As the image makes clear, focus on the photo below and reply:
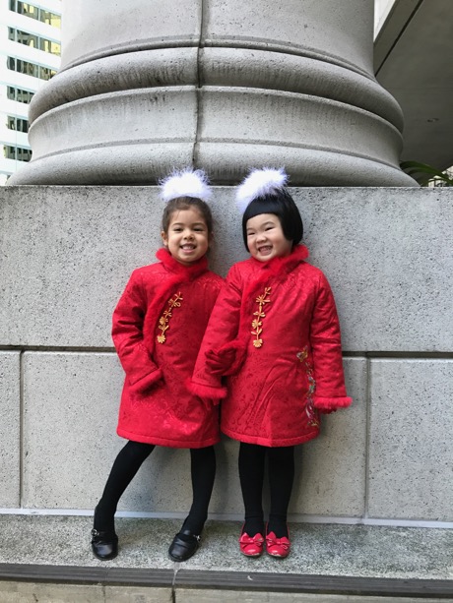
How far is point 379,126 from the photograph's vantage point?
3127 millimetres

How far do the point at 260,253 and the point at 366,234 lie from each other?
63cm

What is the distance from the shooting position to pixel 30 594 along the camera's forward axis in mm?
2135

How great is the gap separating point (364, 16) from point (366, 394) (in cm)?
253

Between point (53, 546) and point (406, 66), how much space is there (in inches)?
379

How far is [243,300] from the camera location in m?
2.35

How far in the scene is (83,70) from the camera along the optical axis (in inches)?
116

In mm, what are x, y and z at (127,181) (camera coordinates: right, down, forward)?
(-588, -714, 2811)

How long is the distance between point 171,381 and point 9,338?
100cm

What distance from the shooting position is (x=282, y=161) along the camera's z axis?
8.87 ft

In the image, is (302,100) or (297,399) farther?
(302,100)

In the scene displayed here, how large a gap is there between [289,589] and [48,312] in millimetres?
1849

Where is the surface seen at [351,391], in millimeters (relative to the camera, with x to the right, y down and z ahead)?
(689, 496, 2617)

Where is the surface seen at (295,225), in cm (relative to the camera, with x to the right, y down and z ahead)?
(35, -38, 239)

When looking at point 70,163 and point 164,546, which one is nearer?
point 164,546

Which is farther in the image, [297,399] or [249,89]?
[249,89]

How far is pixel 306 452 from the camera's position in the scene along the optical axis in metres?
2.66

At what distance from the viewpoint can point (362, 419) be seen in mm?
2631

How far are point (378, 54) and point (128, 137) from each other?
25.0ft

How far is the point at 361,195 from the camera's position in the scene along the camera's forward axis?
2.57m

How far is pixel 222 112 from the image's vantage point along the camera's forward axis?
279 centimetres
